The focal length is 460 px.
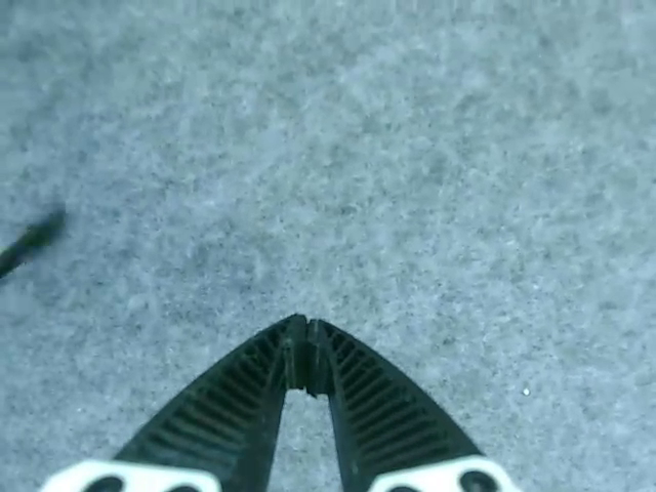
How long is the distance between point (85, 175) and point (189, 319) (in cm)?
5.5

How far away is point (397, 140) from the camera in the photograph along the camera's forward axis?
140mm

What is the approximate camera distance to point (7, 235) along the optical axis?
0.150 metres

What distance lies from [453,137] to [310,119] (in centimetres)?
4.4

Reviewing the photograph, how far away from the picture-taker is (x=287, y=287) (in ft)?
0.490

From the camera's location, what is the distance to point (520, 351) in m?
0.152

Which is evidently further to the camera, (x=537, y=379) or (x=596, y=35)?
(x=537, y=379)

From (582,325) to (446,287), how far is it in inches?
1.81

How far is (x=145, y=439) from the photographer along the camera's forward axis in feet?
0.270

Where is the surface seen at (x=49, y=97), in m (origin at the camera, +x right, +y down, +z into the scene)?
(-0.089, -0.045, 0.141)

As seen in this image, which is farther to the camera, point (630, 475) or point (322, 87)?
point (630, 475)

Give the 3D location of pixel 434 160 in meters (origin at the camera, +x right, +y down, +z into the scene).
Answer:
(0.029, -0.026, 0.141)

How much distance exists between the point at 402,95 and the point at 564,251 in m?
0.070

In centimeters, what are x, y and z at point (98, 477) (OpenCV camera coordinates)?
(-3.7, 3.6, 7.2)

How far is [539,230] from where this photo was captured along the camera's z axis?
14.5 centimetres

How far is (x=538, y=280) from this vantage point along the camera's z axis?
14.8 cm

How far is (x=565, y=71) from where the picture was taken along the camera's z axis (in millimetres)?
136

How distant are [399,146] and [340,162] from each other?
0.018 m

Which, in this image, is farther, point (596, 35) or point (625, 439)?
point (625, 439)

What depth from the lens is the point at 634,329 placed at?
15.0cm

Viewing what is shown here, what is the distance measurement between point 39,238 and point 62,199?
0.61 inches
